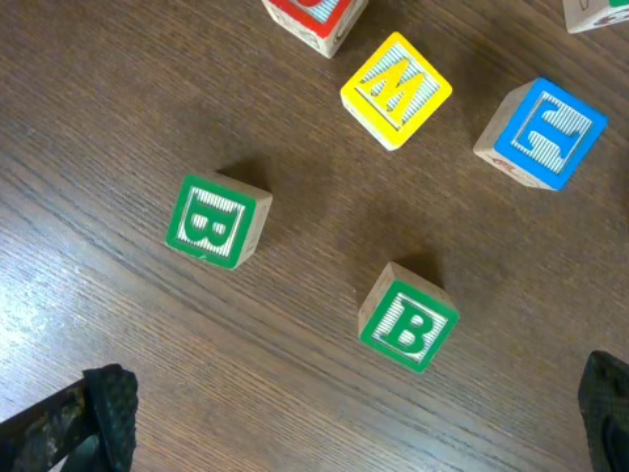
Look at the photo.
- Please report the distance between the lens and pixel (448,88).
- Approximately 15.0 cm.
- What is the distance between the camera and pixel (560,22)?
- Roughly 16.8 cm from the viewpoint.
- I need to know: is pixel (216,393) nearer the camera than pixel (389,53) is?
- no
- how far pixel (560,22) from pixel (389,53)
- They're about 8.0 cm apart.
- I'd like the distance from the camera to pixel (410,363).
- About 16.8 cm from the camera.
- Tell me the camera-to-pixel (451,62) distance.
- The depth is 17.6 cm.
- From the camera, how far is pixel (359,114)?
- Close to 16.0 cm.
